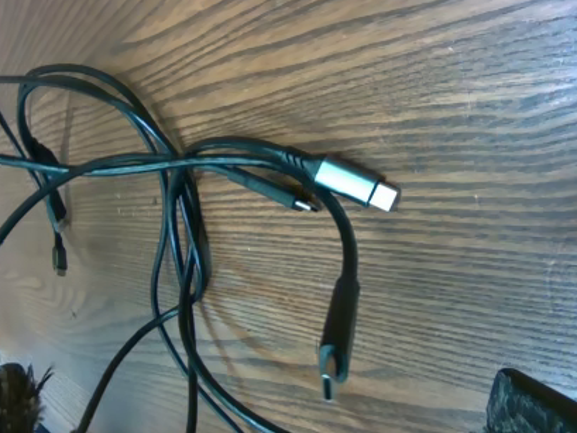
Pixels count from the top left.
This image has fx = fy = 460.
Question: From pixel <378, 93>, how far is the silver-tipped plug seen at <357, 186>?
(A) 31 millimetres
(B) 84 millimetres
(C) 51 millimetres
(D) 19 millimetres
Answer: A

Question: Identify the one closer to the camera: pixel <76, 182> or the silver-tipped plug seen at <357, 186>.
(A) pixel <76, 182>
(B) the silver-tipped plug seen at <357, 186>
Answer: B

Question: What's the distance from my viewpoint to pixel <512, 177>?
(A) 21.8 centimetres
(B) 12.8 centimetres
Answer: B

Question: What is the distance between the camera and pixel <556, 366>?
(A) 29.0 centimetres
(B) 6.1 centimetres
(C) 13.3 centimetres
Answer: C

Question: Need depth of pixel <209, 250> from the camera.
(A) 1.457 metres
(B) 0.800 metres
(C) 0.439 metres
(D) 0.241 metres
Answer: D

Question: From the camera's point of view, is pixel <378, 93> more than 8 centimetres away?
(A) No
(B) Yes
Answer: B

